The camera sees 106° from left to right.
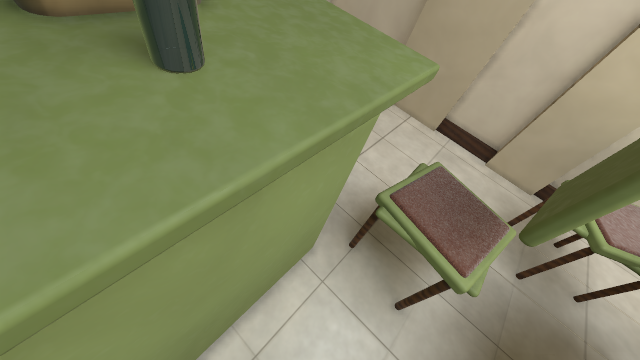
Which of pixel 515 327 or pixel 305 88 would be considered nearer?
pixel 305 88

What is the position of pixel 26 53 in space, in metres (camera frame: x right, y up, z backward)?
(-0.340, 0.146, -0.283)

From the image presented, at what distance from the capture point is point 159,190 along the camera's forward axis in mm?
217

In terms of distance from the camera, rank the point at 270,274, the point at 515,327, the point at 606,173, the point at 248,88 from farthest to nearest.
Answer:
the point at 515,327, the point at 270,274, the point at 606,173, the point at 248,88

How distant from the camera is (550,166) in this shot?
1773 mm

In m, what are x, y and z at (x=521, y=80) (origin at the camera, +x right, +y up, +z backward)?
(1.408, 0.695, -1.708)

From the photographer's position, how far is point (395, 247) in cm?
138.3

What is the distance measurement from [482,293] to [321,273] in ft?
2.95

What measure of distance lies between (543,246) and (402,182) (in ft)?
4.52

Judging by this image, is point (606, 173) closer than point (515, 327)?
Yes

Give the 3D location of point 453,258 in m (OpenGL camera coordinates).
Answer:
(0.459, -0.270, -0.839)

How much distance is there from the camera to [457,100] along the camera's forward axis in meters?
1.96

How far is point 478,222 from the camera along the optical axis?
3.180 feet

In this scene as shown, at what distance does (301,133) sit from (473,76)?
2.03m

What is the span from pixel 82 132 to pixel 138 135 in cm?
4.6

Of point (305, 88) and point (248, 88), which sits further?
point (305, 88)

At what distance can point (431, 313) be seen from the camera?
1.20 m

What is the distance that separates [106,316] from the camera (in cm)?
30.4

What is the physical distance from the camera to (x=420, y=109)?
2.20m

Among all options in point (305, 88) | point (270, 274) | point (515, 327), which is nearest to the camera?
point (305, 88)

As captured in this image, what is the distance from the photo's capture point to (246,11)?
49.2 cm

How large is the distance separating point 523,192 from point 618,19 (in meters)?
1.16

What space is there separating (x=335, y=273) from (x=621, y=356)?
158.0 centimetres
